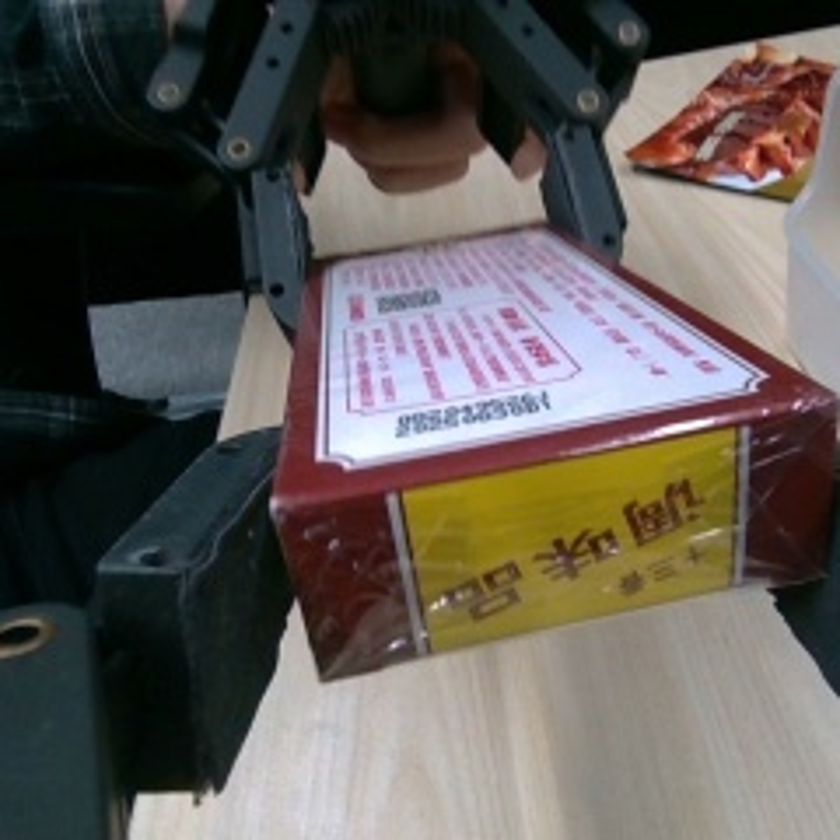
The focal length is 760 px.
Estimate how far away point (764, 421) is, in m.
0.074
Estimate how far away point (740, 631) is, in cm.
19.5
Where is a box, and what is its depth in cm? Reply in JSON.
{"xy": [558, 463], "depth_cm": 7.2}
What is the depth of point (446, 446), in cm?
7.6
